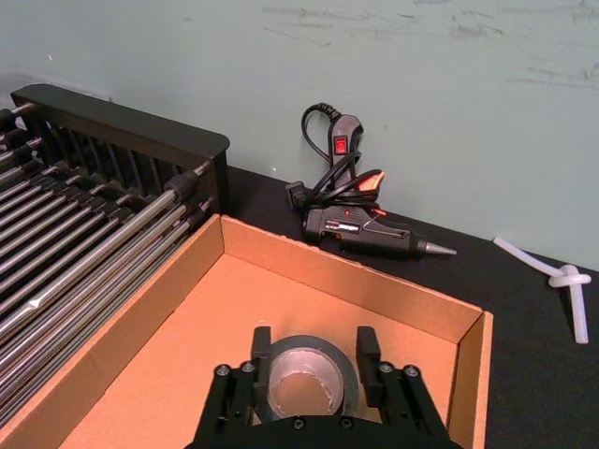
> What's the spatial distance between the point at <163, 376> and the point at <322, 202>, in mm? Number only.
168
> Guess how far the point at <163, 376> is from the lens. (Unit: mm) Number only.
226
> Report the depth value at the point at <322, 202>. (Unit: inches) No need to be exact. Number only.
12
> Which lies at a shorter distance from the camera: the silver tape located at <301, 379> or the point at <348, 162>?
silver tape located at <301, 379>
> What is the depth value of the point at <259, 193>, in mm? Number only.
372
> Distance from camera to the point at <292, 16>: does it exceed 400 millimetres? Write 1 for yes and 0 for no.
0
